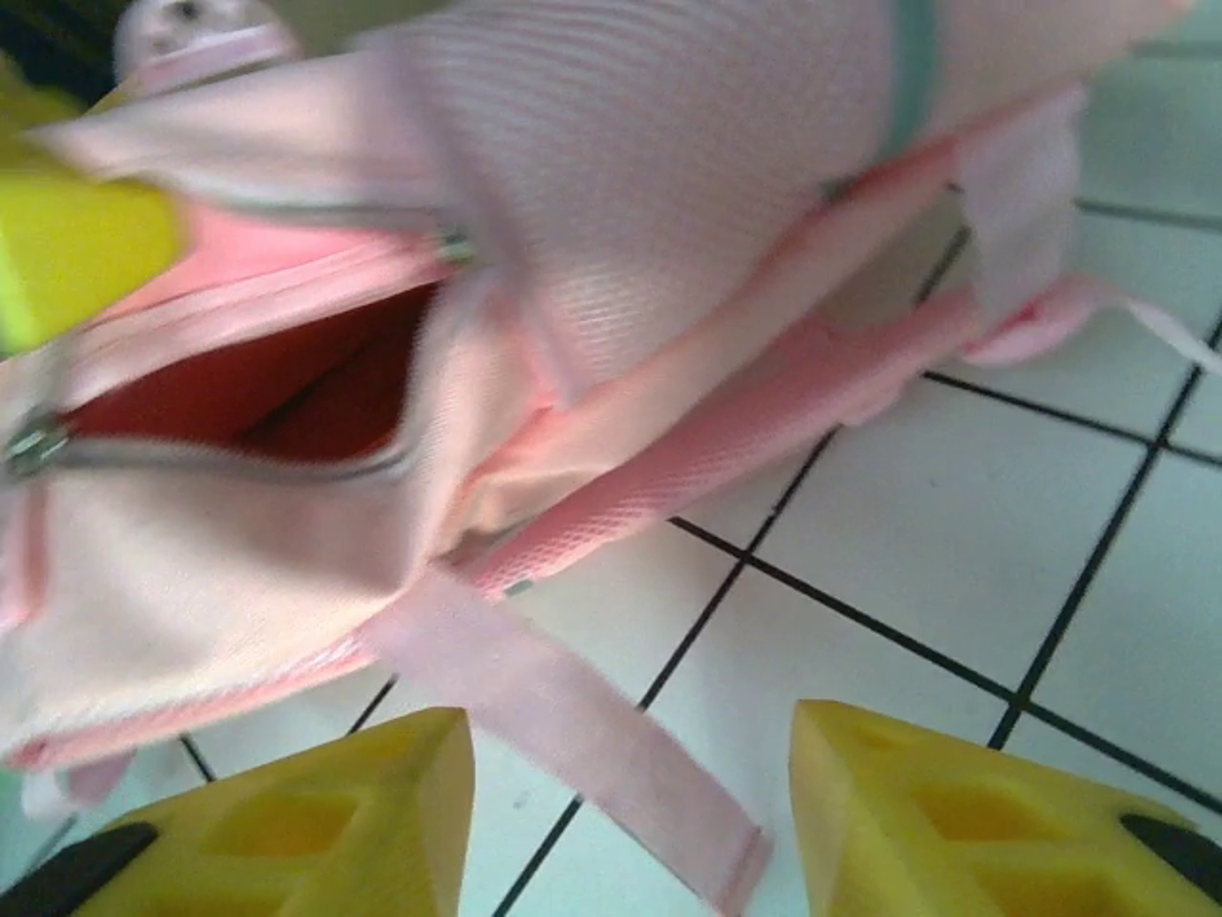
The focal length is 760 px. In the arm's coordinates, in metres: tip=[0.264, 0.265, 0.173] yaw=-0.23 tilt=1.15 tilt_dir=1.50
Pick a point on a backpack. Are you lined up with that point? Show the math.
Backpack: pixel (489, 314)
Where the gripper would land, going straight down: (830, 911)
Gap right in the picture ~ -0.023 m
Gap up in the picture ~ 0.081 m
Picture right, in the arm's axes = (cos(yaw), sin(yaw)) = (cos(-0.23), sin(-0.23)) = (0.974, -0.228)
Picture up, in the arm's axes = (-sin(yaw), cos(yaw)) = (0.228, 0.974)
Move = gap right * picture right + gap up * picture up = -0.023 * (0.974, -0.228) + 0.081 * (0.228, 0.974) = (-0.004, 0.084) m
New position = tip + move = (0.264, 0.265) + (-0.004, 0.084) = (0.260, 0.349) m
Length of the move = sqrt((-0.004)**2 + 0.084**2) = 0.084 m
Lined up (within 0.02 m)? 0.084 >= 0.02, so no
